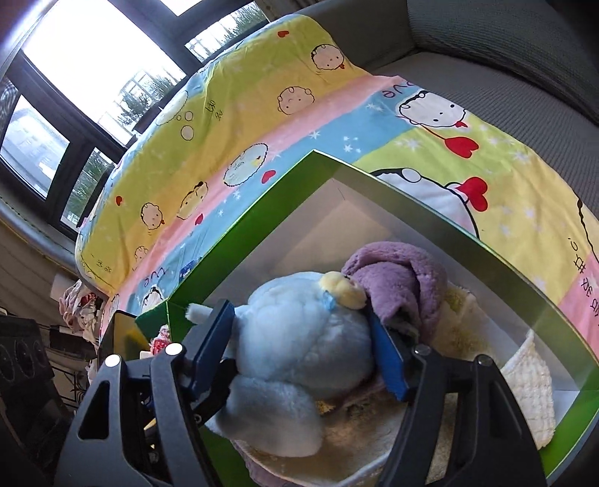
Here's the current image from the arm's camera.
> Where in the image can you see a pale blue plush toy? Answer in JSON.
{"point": [303, 337]}
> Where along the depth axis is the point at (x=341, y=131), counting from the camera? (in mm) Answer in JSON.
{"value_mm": 294}
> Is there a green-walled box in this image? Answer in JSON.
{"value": true}
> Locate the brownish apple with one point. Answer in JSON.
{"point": null}
